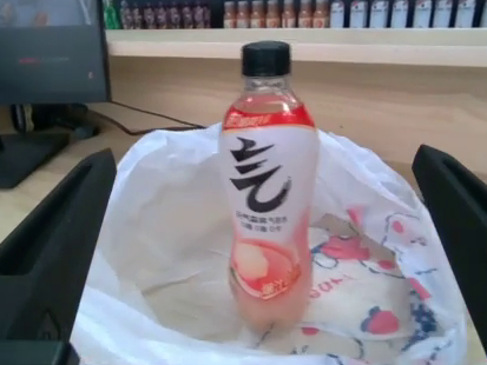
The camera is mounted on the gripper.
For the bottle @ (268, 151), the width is 0.06 meters.
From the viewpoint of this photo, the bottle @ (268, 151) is 0.22 meters away.
